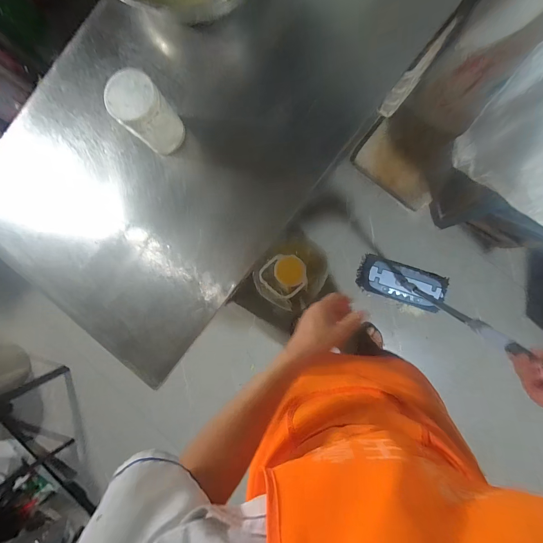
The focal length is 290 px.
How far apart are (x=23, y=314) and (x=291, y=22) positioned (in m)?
1.122

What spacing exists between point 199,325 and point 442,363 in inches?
33.21

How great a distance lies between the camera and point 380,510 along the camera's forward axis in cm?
18.1

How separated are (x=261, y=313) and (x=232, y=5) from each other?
827 mm

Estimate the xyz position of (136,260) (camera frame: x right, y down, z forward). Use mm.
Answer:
(-244, -20, 519)

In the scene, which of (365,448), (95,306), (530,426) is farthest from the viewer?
(530,426)

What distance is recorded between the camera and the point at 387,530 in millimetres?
169

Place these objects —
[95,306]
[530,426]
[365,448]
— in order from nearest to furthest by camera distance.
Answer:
[365,448] → [95,306] → [530,426]

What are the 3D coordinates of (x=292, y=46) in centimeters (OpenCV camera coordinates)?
(4.2, -45.2, 57.7)

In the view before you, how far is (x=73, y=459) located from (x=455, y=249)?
4.713 feet

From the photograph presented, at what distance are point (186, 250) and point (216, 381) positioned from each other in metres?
0.712

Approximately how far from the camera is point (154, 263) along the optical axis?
0.517 metres

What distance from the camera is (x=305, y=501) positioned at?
191mm

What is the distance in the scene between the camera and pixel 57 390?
93.8cm

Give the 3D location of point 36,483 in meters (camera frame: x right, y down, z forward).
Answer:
(-0.684, 0.615, 0.835)

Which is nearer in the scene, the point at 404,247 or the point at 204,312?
the point at 204,312

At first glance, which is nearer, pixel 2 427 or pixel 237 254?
pixel 237 254

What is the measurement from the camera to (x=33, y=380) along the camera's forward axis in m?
0.887

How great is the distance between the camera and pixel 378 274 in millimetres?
1005

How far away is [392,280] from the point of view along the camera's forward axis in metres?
0.994

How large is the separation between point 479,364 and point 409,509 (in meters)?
0.908

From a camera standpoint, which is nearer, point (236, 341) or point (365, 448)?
point (365, 448)

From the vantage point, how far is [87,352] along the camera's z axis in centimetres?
101.5
